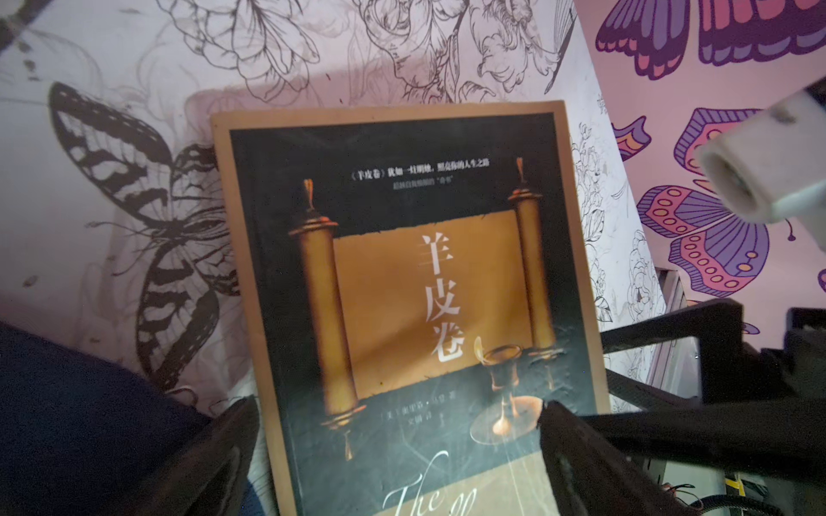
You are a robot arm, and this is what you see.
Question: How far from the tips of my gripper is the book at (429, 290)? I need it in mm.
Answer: 46 mm.

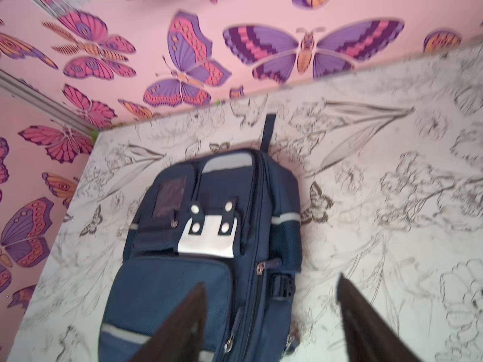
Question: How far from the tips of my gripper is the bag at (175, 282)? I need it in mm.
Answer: 283 mm.

